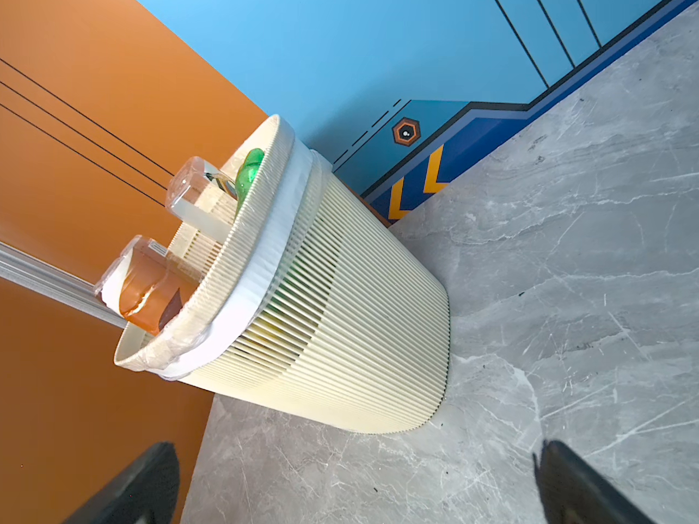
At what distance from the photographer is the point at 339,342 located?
0.332 meters

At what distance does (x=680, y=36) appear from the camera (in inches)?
16.28

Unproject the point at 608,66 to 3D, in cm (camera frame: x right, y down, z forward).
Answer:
(34.5, -24.4, 47.2)

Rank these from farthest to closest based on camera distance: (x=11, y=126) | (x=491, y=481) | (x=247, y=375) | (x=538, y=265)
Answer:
1. (x=11, y=126)
2. (x=538, y=265)
3. (x=491, y=481)
4. (x=247, y=375)

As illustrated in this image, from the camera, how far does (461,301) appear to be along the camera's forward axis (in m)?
0.473

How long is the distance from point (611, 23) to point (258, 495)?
810 mm

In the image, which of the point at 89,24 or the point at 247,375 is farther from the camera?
the point at 89,24

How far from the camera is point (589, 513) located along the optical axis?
74 mm

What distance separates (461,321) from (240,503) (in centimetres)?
46.8

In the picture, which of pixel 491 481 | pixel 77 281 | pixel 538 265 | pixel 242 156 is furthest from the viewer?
pixel 77 281

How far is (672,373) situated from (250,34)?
56.5 cm

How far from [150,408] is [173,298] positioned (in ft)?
2.327

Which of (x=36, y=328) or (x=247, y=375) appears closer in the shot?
(x=247, y=375)

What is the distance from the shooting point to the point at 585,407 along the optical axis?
0.316 meters

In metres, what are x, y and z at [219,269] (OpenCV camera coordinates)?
(-0.091, 0.004, 0.259)

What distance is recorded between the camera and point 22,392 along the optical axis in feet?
2.342

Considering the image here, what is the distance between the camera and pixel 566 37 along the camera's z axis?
0.472m

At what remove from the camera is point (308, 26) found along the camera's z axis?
1.555 ft

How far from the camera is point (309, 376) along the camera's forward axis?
33.0cm

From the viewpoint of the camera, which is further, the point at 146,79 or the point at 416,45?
the point at 146,79

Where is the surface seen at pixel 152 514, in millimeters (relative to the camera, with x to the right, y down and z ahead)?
(-45, 54, 87)

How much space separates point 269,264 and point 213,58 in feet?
1.204

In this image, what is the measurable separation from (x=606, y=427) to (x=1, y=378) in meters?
0.949
